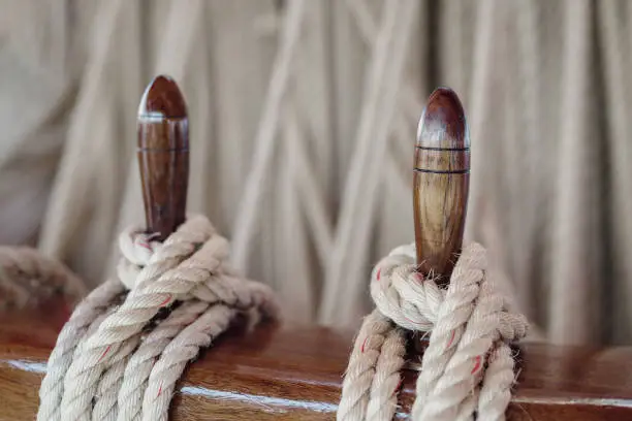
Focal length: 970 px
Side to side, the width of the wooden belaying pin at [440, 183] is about 1.5 in.
